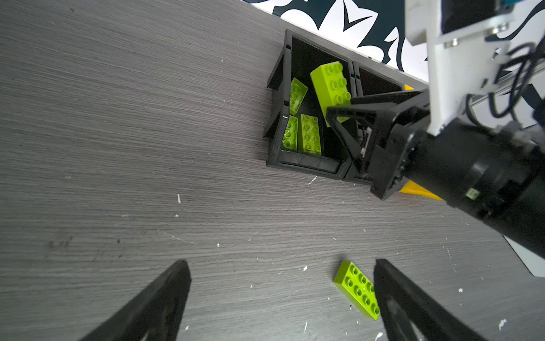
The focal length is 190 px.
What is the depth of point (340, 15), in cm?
45.1
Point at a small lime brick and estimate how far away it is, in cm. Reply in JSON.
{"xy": [309, 145], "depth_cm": 29.0}
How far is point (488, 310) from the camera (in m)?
0.356
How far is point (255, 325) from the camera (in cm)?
20.8
